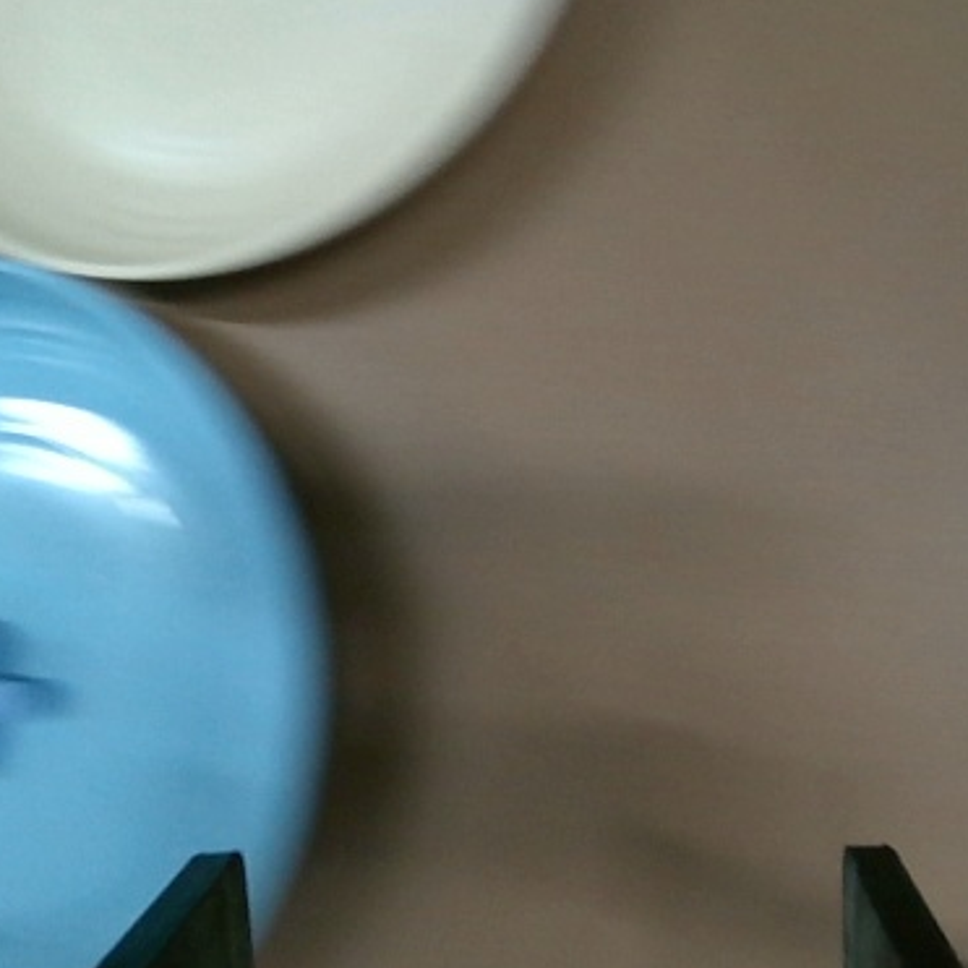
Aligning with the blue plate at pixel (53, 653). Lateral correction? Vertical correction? 13.1 centimeters left and 0.9 centimeters up
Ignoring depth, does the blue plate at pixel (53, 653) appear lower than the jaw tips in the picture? no
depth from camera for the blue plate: 25.5 centimeters
